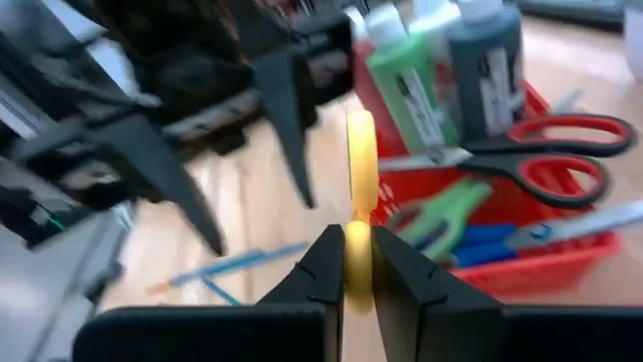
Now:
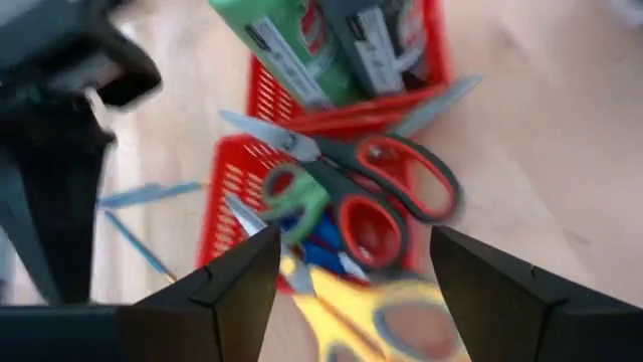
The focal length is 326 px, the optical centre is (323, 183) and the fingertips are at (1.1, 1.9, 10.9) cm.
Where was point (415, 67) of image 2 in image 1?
[522, 109]
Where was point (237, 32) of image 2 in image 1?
[383, 85]
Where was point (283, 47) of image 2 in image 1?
[421, 93]
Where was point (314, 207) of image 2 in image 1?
[459, 216]
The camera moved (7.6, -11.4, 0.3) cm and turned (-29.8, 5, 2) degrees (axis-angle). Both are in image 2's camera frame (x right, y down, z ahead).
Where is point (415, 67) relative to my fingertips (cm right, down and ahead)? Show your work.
Same point in image 1: (522, 109)
Lens distortion: small
With the camera's turn undone = (522, 109) rotated by (29.8, -5, -2) degrees = (533, -114)
Shift in y = -114 − 67 = -181 px
Pixels from centre = -114 − 183 = -297 px
Depth = (focal length × move down − pixels from centre × move ahead) / shift = (326 × (-11.4) − (-297) × 0.3) / (-181) = (-3716.4 − (-89.1)) / (-181) = -3627.3 / (-181) = 20.0 cm
Right of the camera = (x − centre x) × depth / focal length = (415 − 323) × 20.0 / 326 = 5.6 cm
Down from the camera = (y − centre y) × depth / focal length = (67 − 183) × 20.0 / 326 = -7.1 cm
From the fingertips = (right, down, depth) − fingertips = (5.6, -7.1, 20.0) − (1.1, 1.9, 10.9) = (4.5, -9.0, 9.1) cm
Would the fingertips close on that exact spot? no
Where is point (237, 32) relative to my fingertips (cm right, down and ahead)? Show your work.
Same point in image 1: (383, 85)
Lens distortion: small
With the camera's turn undone = (383, 85) rotated by (29.8, -5, -2) degrees = (362, -160)
Shift in y = -160 − 32 = -192 px
Pixels from centre = -160 − 183 = -343 px
Depth = (focal length × move down − pixels from centre × move ahead) / shift = (326 × (-11.4) − (-343) × 0.3) / (-192) = (-3716.4 − (-102.9)) / (-192) = -3613.5 / (-192) = 18.8 cm
Right of the camera = (x − centre x) × depth / focal length = (237 − 323) × 18.8 / 326 = -5.0 cm
Down from the camera = (y − centre y) × depth / focal length = (32 − 183) × 18.8 / 326 = -8.7 cm
From the fingertips = (right, down, depth) − fingertips = (-5.0, -8.7, 18.8) − (1.1, 1.9, 10.9) = (-6.1, -10.6, 7.9) cm
Would the fingertips close on that exact spot? no
